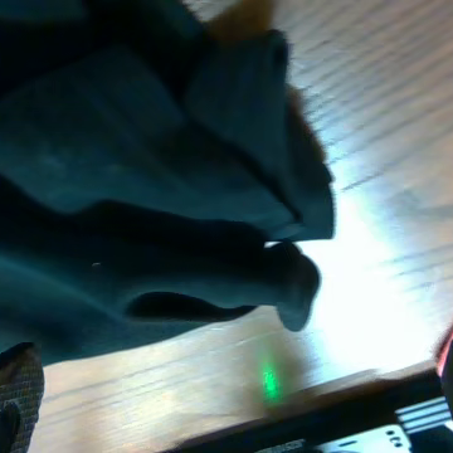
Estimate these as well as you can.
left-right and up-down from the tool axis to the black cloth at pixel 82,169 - Left 5.1 centimeters; up 3.3 centimeters.
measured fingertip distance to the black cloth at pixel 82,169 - 8.2 centimeters.
